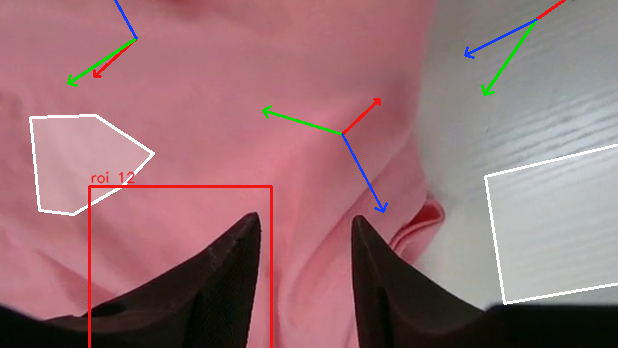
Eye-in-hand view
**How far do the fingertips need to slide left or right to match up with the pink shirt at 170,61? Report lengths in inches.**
Best guess: 2.4 inches left.

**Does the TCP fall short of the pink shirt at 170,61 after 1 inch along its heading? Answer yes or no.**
Yes

